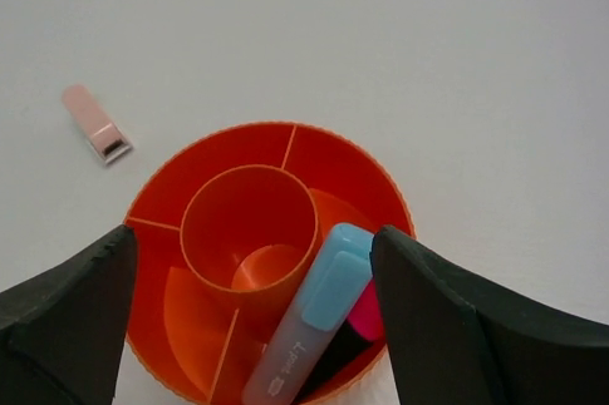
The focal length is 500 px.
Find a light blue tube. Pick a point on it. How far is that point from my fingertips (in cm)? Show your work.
Where the fingertips would meet: pixel (254, 240), depth ≈ 14.9 cm
Light blue tube: pixel (312, 330), depth ≈ 20.6 cm
Ahead = object depth - fingertip depth = 20.6 - 14.9 = 5.7 cm
Right of the fingertips ≈ 2.3 cm
Down from the fingertips ≈ 4.7 cm
Straight-line distance = sqrt(ahead^2 + right^2 + down^2) = sqrt(5.7^2 + 2.3^2 + 4.7^2) = 7.7 cm
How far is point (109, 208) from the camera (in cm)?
37.6
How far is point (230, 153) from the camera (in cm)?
28.5
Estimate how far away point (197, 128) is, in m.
0.403
